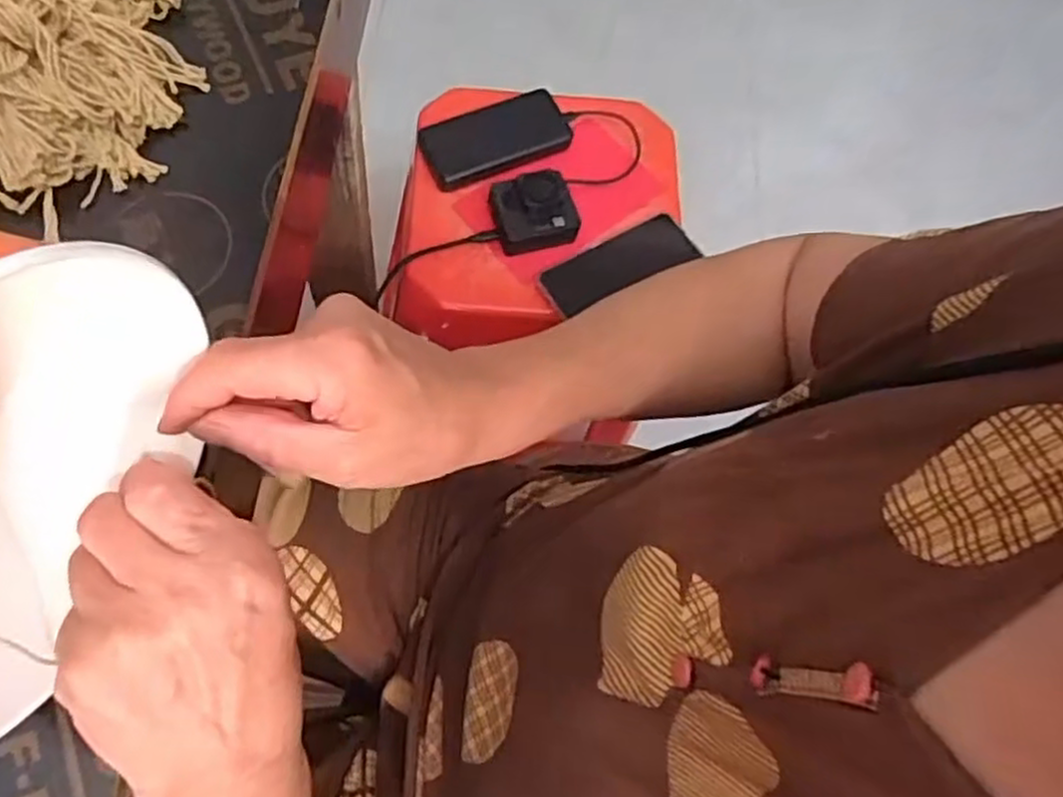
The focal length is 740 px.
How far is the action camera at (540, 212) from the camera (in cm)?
74.4
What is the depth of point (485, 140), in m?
0.79
